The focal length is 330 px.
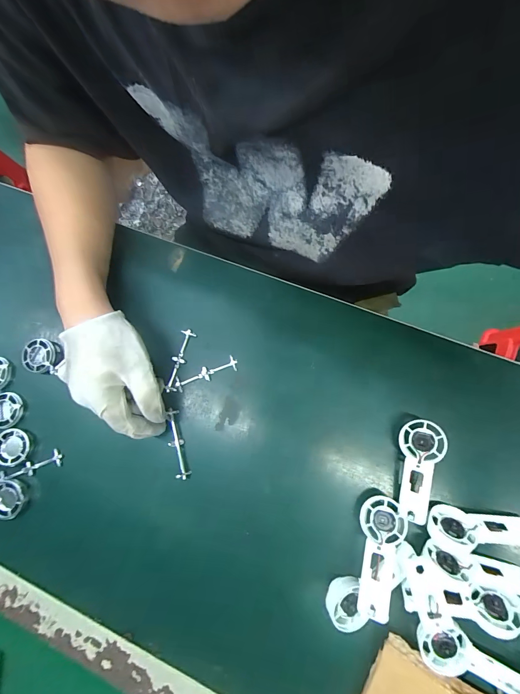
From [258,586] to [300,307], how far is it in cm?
28.9

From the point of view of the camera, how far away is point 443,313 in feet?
4.02

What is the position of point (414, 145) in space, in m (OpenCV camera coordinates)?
(0.098, -0.128, 0.210)

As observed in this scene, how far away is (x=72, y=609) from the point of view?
341mm

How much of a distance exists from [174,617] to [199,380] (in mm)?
233

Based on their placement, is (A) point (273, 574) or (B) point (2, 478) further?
(B) point (2, 478)

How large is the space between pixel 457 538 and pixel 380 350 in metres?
0.19

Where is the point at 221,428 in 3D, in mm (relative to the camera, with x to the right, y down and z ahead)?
(-41, 87, 354)

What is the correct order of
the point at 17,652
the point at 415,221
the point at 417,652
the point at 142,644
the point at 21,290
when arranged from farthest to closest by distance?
1. the point at 21,290
2. the point at 17,652
3. the point at 142,644
4. the point at 417,652
5. the point at 415,221

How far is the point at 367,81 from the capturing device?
0.18 m

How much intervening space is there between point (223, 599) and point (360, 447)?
0.663 ft

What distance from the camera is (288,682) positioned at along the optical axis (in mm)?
304

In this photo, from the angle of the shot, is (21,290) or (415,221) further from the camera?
(21,290)

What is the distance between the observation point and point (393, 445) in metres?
0.34

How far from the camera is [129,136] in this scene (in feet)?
1.11

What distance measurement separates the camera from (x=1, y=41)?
26.4 cm

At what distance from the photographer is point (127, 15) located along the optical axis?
0.20 metres

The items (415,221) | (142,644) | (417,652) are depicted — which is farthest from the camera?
(142,644)

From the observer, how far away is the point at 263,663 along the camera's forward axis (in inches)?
12.17

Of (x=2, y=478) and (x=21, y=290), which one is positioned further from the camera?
(x=21, y=290)

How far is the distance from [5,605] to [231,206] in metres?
0.50

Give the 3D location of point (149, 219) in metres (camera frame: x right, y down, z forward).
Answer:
(-0.393, -0.452, 1.172)

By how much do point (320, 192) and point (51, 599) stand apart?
495 mm
